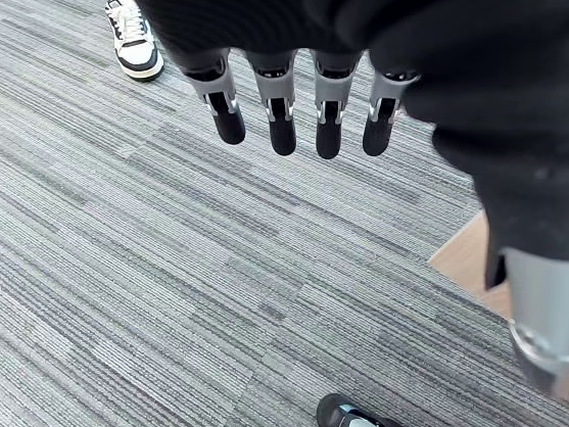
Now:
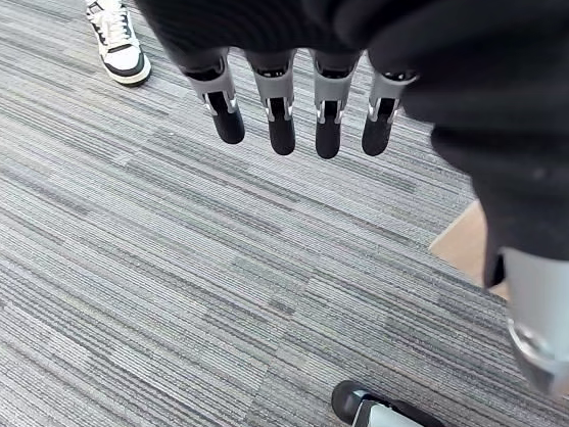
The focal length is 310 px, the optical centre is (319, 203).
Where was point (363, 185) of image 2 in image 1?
[365, 193]
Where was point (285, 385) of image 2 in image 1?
[269, 393]
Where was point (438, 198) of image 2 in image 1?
[442, 211]
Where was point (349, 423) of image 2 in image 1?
out of view
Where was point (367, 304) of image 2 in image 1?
[360, 315]
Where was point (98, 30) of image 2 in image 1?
[115, 24]
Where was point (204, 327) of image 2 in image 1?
[191, 327]
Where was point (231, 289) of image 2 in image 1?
[222, 290]
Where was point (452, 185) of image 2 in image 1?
[457, 199]
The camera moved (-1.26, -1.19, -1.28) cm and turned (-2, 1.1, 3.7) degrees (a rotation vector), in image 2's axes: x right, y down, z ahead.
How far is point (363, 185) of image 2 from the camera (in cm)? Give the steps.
Same point in image 1: (365, 193)
Lens distortion: small
With the camera's turn undone = (365, 193) rotated by (2, -1.1, -3.7) degrees = (358, 179)
Shift in y = 179 - 185 = -6 px, too small to triangulate
Estimated depth ≈ 66.8 cm
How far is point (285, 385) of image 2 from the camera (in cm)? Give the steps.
Same point in image 1: (269, 393)
Lens distortion: small
With the camera's turn undone = (269, 393) rotated by (2, -1.1, -3.7) degrees = (276, 382)
Shift in x = 276 - 285 = -9 px, too small to triangulate
Estimated depth ≈ 49.7 cm
